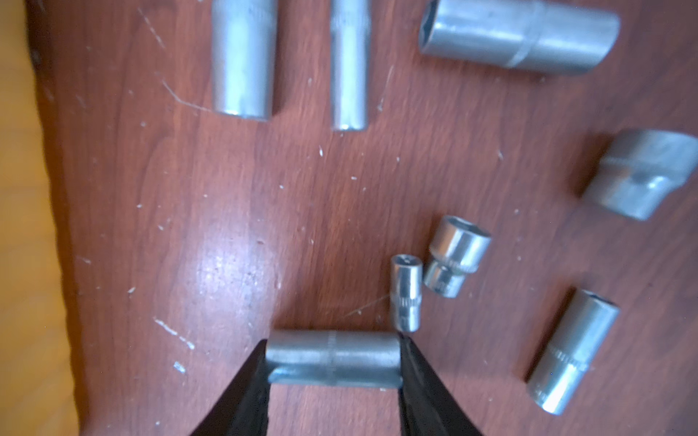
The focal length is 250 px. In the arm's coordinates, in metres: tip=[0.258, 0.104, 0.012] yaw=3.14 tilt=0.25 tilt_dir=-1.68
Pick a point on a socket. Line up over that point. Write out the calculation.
Socket: pixel (331, 358)
Where the gripper would land: (341, 354)
Error right in the image ≈ -0.004 m
Error up in the image ≈ 0.008 m
Image right, in the arm's axes = (cos(yaw), sin(yaw)) = (cos(3.14), sin(3.14)) = (-1.000, 0.002)
Image up, in the arm's axes = (-sin(yaw), cos(yaw)) = (-0.002, -1.000)
Move = error right * image right + error up * image up = -0.004 * (-1.000, 0.002) + 0.008 * (-0.002, -1.000) = (0.004, -0.008) m
New position = tip + move = (0.258, 0.104) + (0.004, -0.008) = (0.262, 0.096) m
Distance to move = sqrt(0.004^2 + (-0.008)^2) = 0.009 m
Lined up before moving (within 0.02 m)? 0.009 < 0.02, so yes
